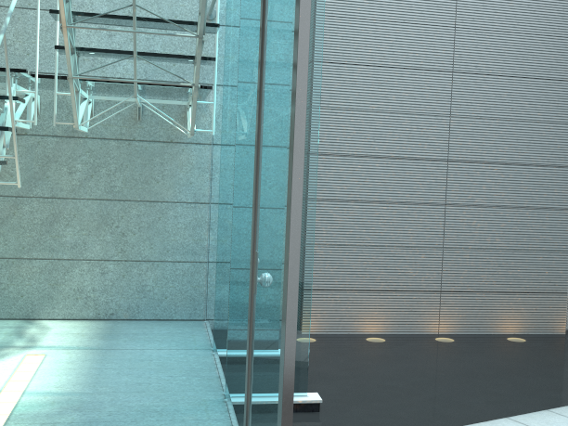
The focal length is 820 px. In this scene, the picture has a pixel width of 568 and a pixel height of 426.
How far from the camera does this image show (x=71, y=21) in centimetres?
412

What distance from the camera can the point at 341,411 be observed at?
3.90 m

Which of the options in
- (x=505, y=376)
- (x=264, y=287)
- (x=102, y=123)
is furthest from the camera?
(x=102, y=123)

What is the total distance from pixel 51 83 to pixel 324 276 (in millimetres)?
2149

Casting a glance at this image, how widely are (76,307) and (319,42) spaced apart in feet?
9.02

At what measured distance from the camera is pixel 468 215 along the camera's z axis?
5.77 metres

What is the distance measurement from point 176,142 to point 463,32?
2128 millimetres

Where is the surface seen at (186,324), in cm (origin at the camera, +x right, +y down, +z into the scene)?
(-65, 75, 558)

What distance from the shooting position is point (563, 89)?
5817 millimetres

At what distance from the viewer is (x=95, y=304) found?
5.61 metres

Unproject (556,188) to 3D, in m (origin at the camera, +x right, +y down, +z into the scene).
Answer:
(1.98, -0.18, 5.86)

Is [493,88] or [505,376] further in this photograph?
[493,88]

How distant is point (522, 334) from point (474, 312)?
413mm

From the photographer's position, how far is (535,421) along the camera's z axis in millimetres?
3612

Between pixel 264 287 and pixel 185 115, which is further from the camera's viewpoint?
pixel 185 115

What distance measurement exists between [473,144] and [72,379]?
124 inches

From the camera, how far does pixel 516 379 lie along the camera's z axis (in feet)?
15.1

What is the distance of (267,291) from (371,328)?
3382 mm

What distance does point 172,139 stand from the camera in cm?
562

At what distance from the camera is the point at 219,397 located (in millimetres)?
3874

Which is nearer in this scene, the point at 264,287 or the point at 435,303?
the point at 264,287

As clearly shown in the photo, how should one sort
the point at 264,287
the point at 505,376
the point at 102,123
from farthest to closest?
the point at 102,123 > the point at 505,376 > the point at 264,287

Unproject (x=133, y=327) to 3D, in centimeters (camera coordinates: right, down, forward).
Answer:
(-97, 74, 544)
